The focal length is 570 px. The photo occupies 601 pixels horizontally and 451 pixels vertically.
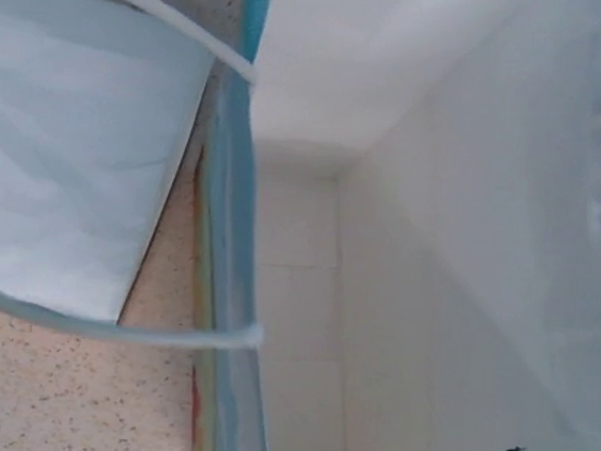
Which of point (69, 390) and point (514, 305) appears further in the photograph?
point (69, 390)

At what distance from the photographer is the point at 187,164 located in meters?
0.42

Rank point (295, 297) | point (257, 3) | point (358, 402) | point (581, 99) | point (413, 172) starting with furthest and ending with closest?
point (295, 297) > point (358, 402) > point (413, 172) > point (581, 99) > point (257, 3)

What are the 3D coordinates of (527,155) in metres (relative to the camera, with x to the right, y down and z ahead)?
(0.085, -0.026, 0.227)

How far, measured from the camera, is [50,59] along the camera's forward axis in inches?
13.70

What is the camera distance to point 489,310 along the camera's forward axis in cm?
25.2

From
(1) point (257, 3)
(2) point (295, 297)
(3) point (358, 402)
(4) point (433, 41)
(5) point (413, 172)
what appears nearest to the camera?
(1) point (257, 3)

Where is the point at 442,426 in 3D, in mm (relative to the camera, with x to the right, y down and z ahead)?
(70, 99, 281)

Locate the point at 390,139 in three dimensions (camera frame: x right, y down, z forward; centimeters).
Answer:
(5.2, -5.0, 35.1)

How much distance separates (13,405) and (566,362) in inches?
12.62

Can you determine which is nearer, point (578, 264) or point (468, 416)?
point (578, 264)

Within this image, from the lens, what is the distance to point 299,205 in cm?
43.6

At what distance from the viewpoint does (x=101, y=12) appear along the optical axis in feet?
1.19

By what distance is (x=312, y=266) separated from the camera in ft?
1.40

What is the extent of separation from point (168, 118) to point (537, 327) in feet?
0.81

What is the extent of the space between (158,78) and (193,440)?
0.24 meters

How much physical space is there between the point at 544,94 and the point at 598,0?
33 millimetres

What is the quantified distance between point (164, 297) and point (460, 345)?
20.8cm

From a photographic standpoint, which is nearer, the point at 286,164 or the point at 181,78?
the point at 181,78

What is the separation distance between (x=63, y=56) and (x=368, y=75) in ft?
0.64

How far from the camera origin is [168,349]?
383 millimetres

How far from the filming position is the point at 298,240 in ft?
1.41

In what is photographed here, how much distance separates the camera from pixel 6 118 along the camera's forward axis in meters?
0.33
